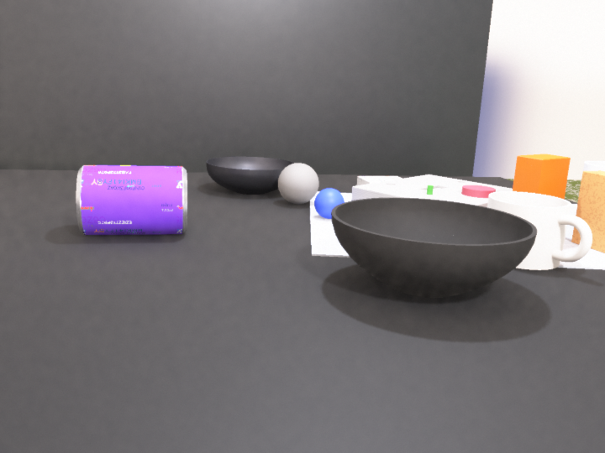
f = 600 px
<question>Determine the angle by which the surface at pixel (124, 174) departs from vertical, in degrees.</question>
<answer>61°.</answer>
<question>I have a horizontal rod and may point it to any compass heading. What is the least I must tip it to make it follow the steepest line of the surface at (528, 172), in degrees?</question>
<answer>90°.</answer>
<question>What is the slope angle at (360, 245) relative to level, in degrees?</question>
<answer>71°.</answer>
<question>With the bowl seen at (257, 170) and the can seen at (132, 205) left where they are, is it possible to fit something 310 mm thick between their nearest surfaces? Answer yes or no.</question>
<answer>No.</answer>
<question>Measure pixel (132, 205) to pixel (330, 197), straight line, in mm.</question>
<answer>244 mm.</answer>
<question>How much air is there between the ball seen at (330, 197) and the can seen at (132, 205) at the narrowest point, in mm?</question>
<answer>161 mm.</answer>
